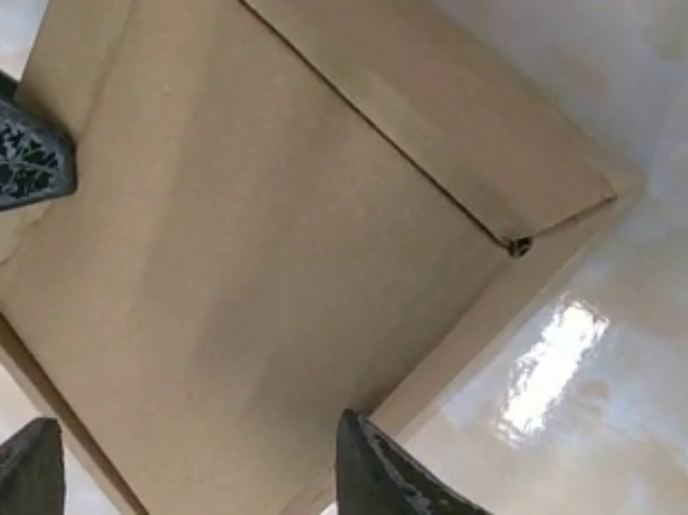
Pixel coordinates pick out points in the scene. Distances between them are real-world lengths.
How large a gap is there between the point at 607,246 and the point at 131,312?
98 mm

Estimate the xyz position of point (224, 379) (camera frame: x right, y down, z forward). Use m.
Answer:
(-0.023, 0.023, 0.164)

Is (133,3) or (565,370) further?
(565,370)

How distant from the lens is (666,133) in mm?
176

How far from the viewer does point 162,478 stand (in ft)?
0.58

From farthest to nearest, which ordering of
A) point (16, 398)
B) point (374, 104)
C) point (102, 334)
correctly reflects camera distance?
point (16, 398) → point (102, 334) → point (374, 104)

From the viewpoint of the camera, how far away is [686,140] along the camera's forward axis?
0.17 m

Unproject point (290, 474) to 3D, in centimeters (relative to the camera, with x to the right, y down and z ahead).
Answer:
(-1.0, 4.1, 16.0)

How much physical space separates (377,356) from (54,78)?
0.09 metres

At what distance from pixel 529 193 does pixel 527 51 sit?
0.06 meters

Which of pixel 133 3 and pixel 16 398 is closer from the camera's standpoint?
pixel 133 3

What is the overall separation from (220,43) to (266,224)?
32 mm

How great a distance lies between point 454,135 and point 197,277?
0.06m

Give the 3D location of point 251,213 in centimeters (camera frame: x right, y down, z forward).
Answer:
(-1.7, -0.8, 15.4)

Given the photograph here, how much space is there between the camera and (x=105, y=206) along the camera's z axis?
173 mm

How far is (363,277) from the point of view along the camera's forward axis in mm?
144

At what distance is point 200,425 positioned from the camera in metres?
0.17

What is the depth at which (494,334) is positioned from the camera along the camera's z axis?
18.8 centimetres

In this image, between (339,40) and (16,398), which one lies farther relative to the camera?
(16,398)

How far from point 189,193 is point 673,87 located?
93 mm

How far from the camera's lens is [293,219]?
14.9 centimetres

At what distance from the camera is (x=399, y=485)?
0.11 meters

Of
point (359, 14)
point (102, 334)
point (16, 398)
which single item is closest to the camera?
point (359, 14)
